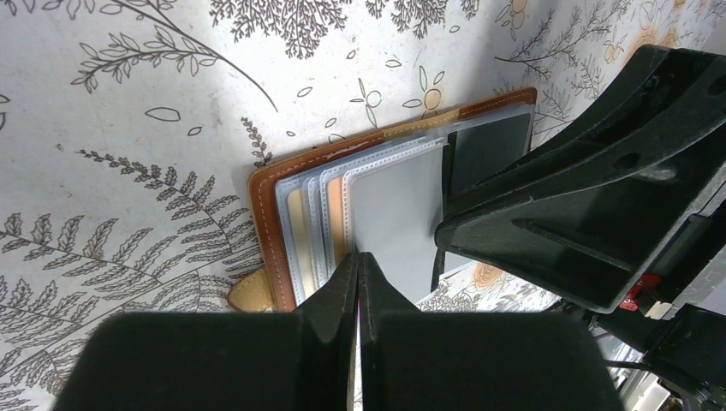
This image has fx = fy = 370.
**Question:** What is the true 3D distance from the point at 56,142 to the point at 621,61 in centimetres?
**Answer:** 30.0 centimetres

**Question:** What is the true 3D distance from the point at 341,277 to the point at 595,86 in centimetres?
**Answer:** 22.4 centimetres

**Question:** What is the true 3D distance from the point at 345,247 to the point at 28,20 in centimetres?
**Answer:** 11.1 centimetres

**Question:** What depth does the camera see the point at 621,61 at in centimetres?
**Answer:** 24.1 centimetres

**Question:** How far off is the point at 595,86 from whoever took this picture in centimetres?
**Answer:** 23.6 centimetres

